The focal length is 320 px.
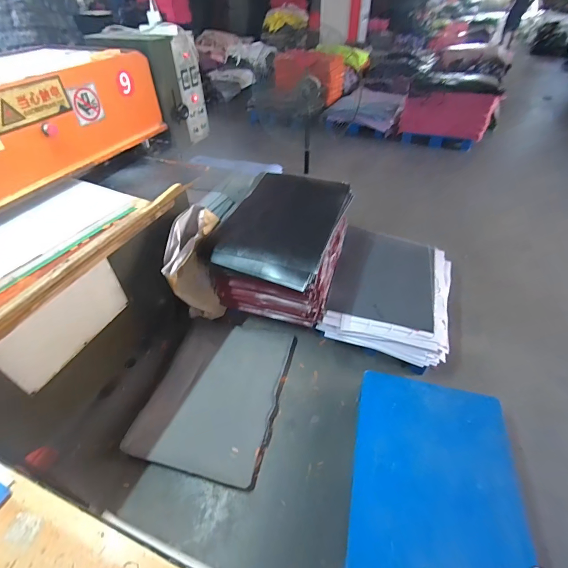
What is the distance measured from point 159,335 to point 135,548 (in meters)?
1.351

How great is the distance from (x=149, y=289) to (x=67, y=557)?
1334mm

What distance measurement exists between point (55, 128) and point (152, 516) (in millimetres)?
1506

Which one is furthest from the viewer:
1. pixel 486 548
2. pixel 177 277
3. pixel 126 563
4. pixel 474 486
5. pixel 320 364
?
pixel 320 364

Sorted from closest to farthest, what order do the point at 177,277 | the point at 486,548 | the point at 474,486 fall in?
1. the point at 486,548
2. the point at 474,486
3. the point at 177,277

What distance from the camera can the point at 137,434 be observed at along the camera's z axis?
1490 millimetres

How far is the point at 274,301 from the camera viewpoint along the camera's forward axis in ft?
5.771

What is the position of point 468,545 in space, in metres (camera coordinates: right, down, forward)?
(0.605, 0.858, 1.064)

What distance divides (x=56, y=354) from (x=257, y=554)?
1.127 m

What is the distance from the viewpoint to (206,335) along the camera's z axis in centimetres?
202.4

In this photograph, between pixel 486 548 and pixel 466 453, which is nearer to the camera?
pixel 486 548

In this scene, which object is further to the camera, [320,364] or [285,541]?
[320,364]

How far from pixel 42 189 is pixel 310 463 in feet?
4.819

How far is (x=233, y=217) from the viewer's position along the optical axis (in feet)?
5.556

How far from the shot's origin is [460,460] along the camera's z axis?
1236 millimetres

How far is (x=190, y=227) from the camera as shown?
5.809 ft

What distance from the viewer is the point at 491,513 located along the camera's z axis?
1099 mm

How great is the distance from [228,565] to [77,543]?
2.496ft

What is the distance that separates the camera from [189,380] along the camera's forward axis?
5.747 feet

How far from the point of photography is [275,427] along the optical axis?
1551 millimetres

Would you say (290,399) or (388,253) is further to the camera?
(388,253)

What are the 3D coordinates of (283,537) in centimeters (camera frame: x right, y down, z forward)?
(-0.2, 96.3, 122.9)

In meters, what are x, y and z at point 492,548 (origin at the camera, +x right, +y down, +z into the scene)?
(0.666, 0.846, 1.037)
